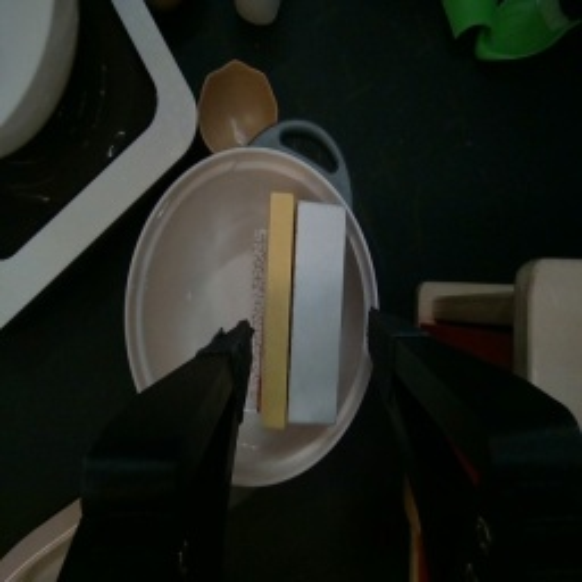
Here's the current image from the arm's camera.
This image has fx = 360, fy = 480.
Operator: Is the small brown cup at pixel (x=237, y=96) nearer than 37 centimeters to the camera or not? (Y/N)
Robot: Y.
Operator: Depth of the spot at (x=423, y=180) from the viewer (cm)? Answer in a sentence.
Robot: It's 22.1 centimeters away.
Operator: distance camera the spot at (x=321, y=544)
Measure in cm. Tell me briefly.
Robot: Maybe 20.9 centimeters.
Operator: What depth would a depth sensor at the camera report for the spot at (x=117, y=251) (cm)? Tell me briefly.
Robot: Somewhere near 21.7 centimeters.
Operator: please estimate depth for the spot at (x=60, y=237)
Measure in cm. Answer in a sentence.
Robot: That's 18.6 centimeters.
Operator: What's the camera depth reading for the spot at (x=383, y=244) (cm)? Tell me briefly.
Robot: About 21.9 centimeters.
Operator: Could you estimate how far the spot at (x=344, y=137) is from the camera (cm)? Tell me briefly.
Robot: 22.2 centimeters from the camera.
